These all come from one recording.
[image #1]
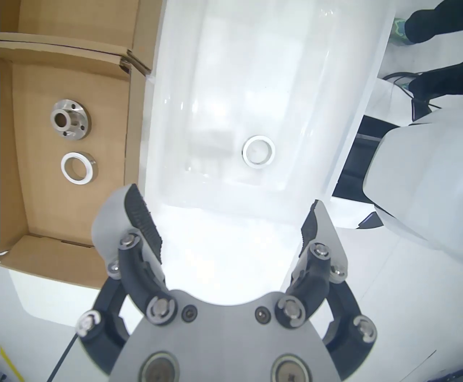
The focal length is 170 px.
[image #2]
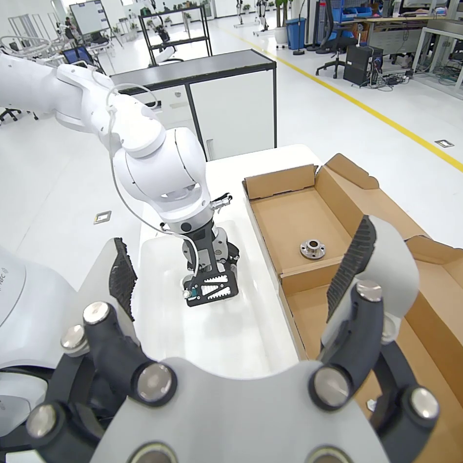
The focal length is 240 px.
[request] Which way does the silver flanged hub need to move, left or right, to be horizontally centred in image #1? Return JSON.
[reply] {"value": "right"}
